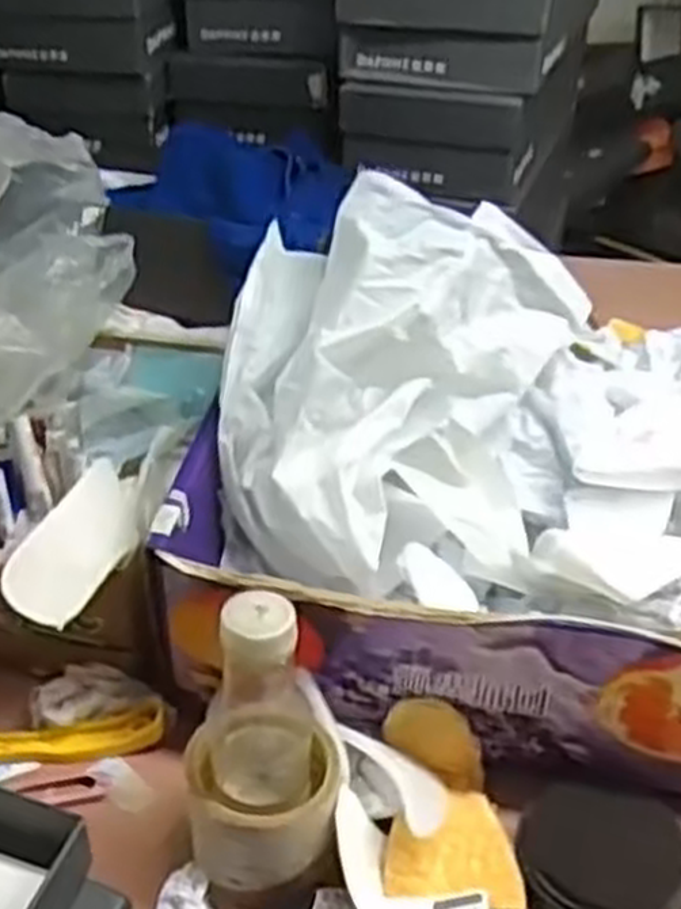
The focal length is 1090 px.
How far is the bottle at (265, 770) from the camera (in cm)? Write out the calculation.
Endpoints: (265, 590), (265, 908)
Real span ~ 17.9 cm
Apparent span = 908 - 590 = 318 px
Depth = focal length * real span / apparent span = 1090 * 17.9 / 318 = 61.4 cm
